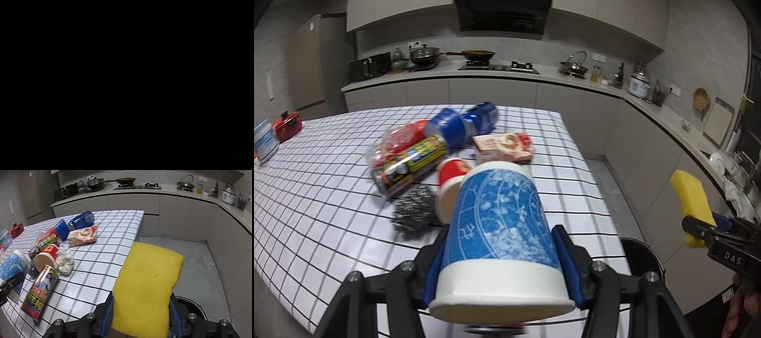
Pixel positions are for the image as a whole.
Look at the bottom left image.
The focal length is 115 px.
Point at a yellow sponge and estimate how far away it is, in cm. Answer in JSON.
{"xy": [149, 288], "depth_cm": 10.5}
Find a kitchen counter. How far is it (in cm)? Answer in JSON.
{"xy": [232, 213], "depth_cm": 89.9}
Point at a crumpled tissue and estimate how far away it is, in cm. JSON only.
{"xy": [64, 260], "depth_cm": 25.2}
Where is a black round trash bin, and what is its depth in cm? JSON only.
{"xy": [194, 308], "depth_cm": 39.9}
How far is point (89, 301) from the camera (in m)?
0.210
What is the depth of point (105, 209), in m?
1.624
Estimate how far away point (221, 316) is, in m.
0.915
